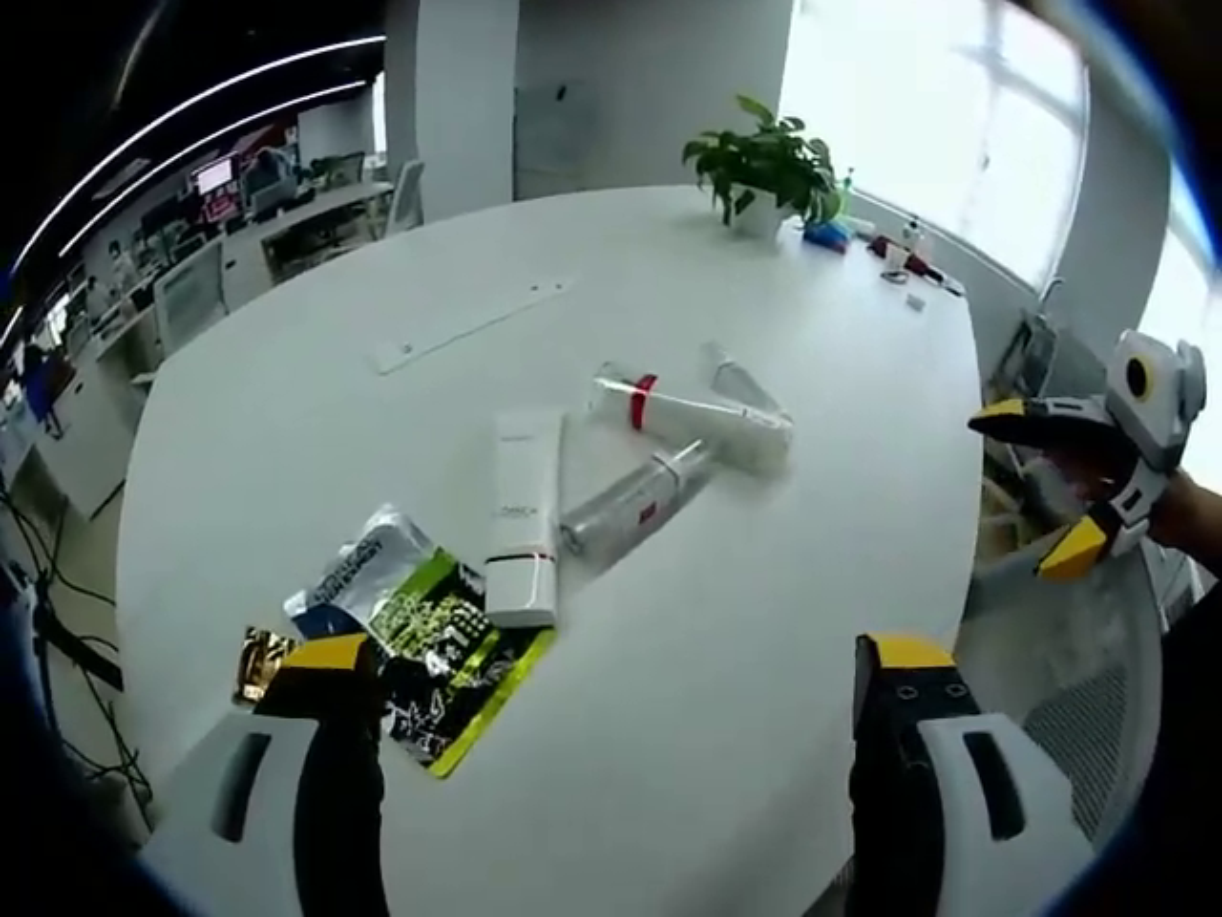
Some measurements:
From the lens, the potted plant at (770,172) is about 26 inches away.
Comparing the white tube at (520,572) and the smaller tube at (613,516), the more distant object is the smaller tube.
